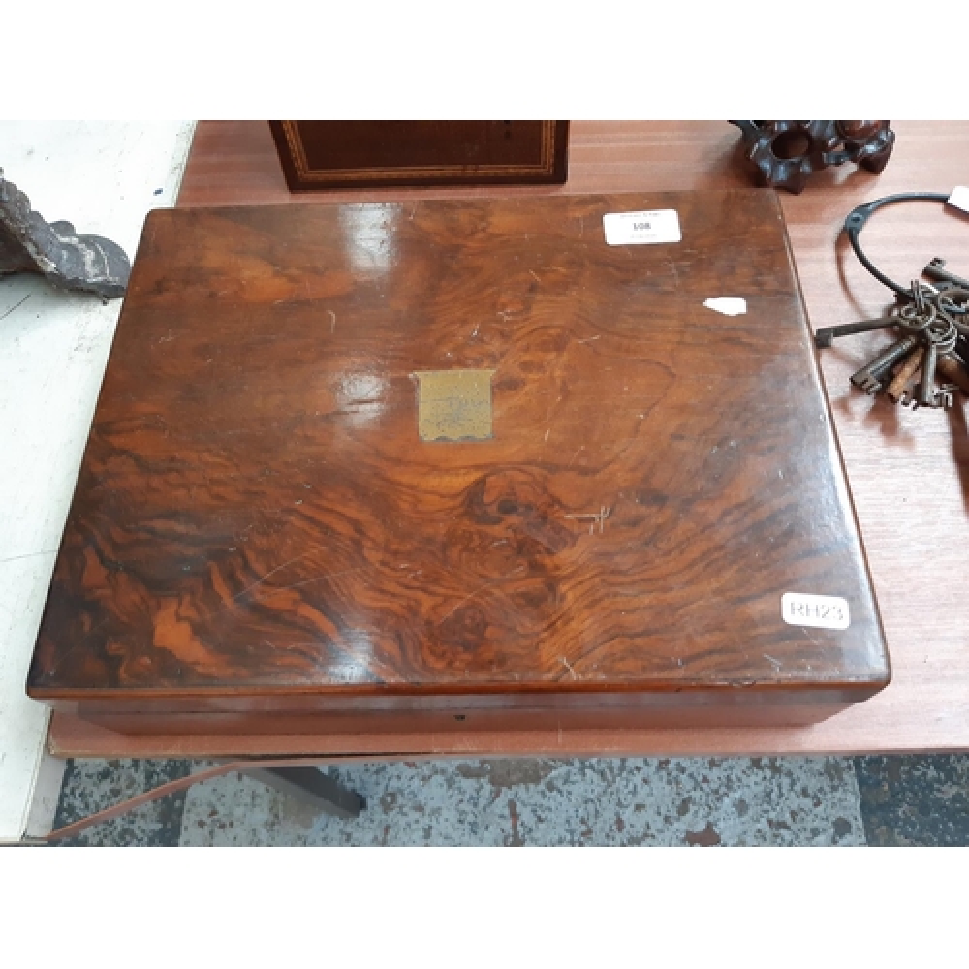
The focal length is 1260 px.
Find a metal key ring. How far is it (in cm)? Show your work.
Position in the image: (863, 219)
Edge pixels: (865, 266), (902, 192)
Size in the image = √((902 − 865)² + (266 − 192)²) = 83 px
Real size ≈ 5.2 cm
Distance from the camera = focal length × real size ÷ size in the image = 1260 × 5.2 ÷ 83 = 78.9 cm
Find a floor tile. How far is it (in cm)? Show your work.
Position in the image: (553, 805)
Edge pixels: (187, 811), (855, 799)
Size in the image = √((855 − 187)² + (811 − 799)²) = 668 px
Real size ≈ 47.0 cm
Distance from the camera = focal length × real size ÷ size in the image = 1260 × 47.0 ÷ 668 = 88.7 cm
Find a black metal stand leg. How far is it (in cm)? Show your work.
Position in the image: (311, 789)
Edge pixels: (247, 770), (363, 807)
Size in the image = √((363 − 247)² + (807 − 770)²) = 122 px
Real size ≈ 7.8 cm
Distance from the camera = focal length × real size ÷ size in the image = 1260 × 7.8 ÷ 122 = 80.6 cm
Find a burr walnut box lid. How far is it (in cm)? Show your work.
Position in the image: (460, 475)
Edge pixels: (76, 493), (838, 458)
Size in the image = √((838 − 76)² + (493 − 458)²) = 763 px
Real size ≈ 39.7 cm
Distance from the camera = focal length × real size ÷ size in the image = 1260 × 39.7 ÷ 763 = 65.6 cm
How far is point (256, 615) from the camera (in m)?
0.632
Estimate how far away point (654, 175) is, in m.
0.830
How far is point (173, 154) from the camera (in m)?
0.864
